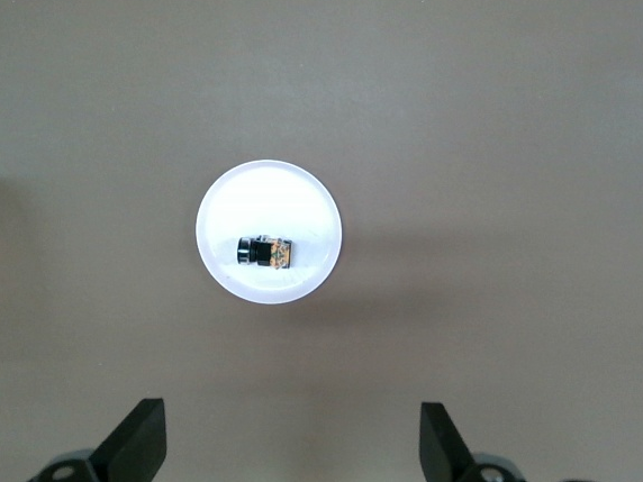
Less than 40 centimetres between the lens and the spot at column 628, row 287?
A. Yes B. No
B
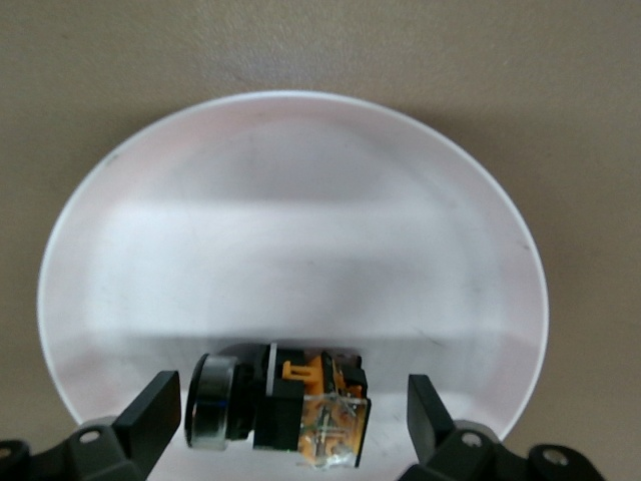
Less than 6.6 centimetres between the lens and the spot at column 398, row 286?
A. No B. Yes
A
